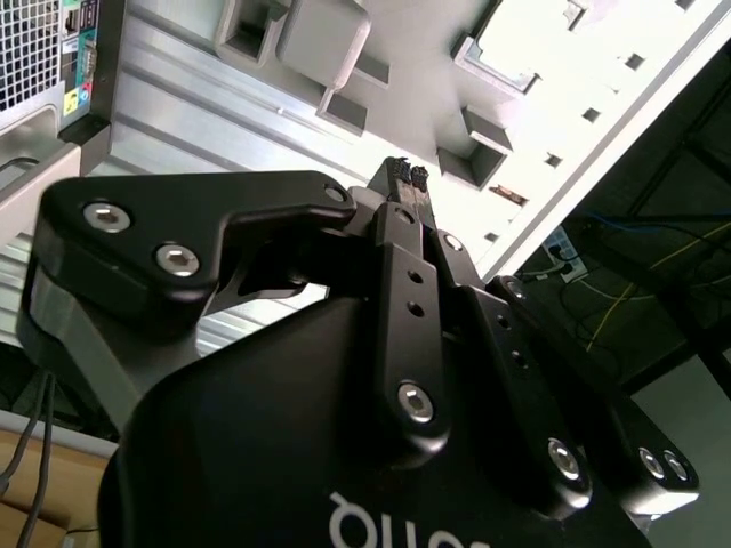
How far away does the spot at pixel (137, 216) sit from the point where this was shot? No need to be exact. Use a full sentence. Answer: The spot at pixel (137, 216) appears at a camera distance of 8 centimetres.
From this vantage point, how far off is the spot at pixel (395, 529)? No need to be exact. Use a full sentence. Answer: The distance between the lens and the spot at pixel (395, 529) is 6 centimetres.
From the camera's point of view, how much farther is the spot at pixel (262, 134) than the spot at pixel (443, 48)? No need to be exact. Use a full sentence. Answer: The depth of the spot at pixel (262, 134) minus the depth of the spot at pixel (443, 48) comes out to 5 centimetres.
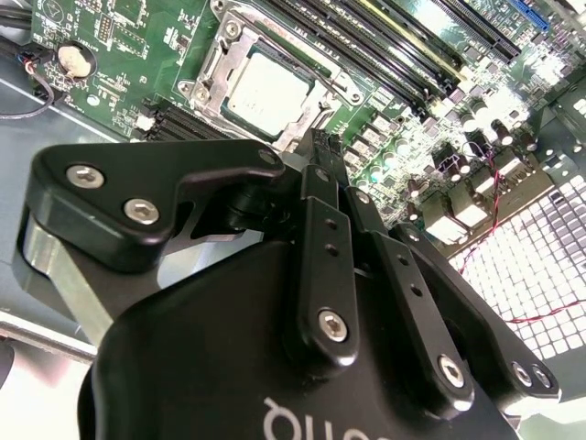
How far away does the spot at pixel (66, 353) sit from the point where this was shot? No need to be exact. Use a full sentence. Answer: The spot at pixel (66, 353) appears at a camera distance of 17 centimetres.
From this vantage point, how far off is the spot at pixel (252, 227)? No need to be exact. Use a full sentence. Answer: The distance between the lens and the spot at pixel (252, 227) is 12 centimetres.
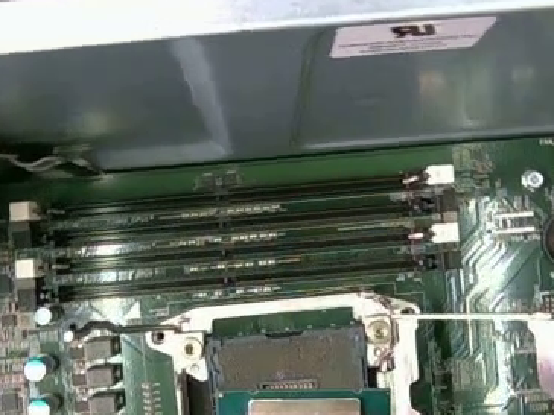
How far away does the spot at pixel (254, 57) sit from the point where this was shot? No need to be exact. Use a full sentence. Answer: The spot at pixel (254, 57) appears at a camera distance of 12 centimetres.
From this vantage point, how far off is the spot at pixel (439, 47)? No need to be exact. Use a full sentence. Answer: The distance between the lens and the spot at pixel (439, 47) is 13 centimetres.
